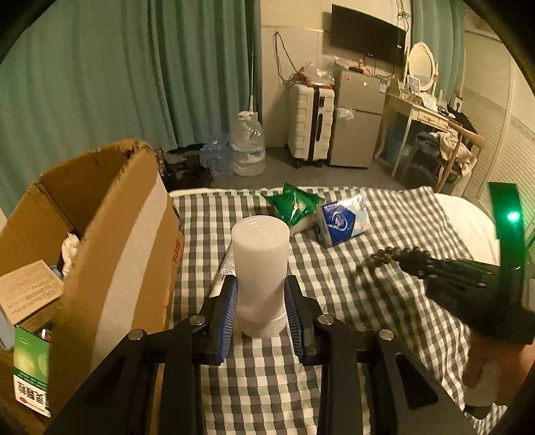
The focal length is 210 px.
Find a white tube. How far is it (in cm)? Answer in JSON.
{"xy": [260, 239], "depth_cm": 10.5}
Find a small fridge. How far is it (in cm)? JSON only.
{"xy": [359, 94], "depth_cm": 108.1}
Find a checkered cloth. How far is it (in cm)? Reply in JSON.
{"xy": [260, 390], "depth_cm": 14.6}
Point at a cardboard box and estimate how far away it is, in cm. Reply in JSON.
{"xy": [108, 195], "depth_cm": 10.3}
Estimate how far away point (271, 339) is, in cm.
18.0
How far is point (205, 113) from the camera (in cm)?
159.7
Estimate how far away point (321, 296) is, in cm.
20.8
